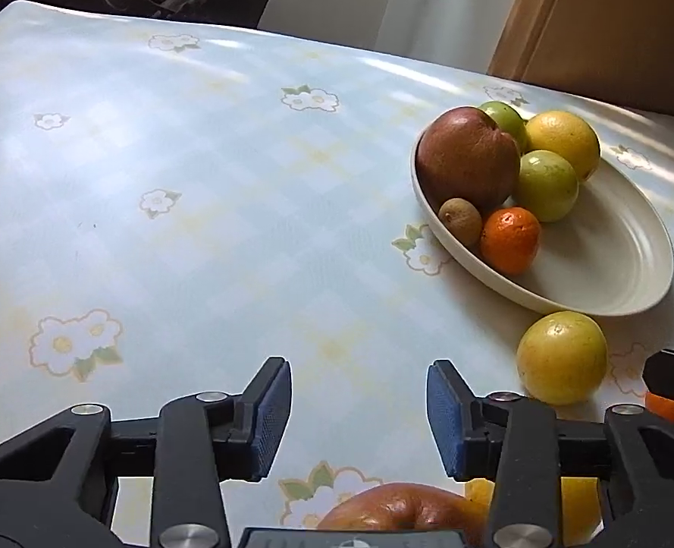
Could you figure out which of the point at (402,67) and the point at (453,502) is farther away?

The point at (402,67).

distance from camera to the point at (250,3) (cm)?

77.4 centimetres.

Could you estimate how far the point at (56,195) is from the camera (cm)?

29.6 centimetres.

Checking: how far is the point at (595,49) from the point at (402,67) (cm)?

24.1 centimetres.

I want the one farther from the camera, the point at (595,49) or the point at (5,176).

The point at (595,49).

If I'm looking through this camera, how far away is the point at (287,158) (cm)?

36.2 centimetres.

Say how far the point at (250,3) is from the point at (56,195). Report lengths in cm.

59.9 centimetres.

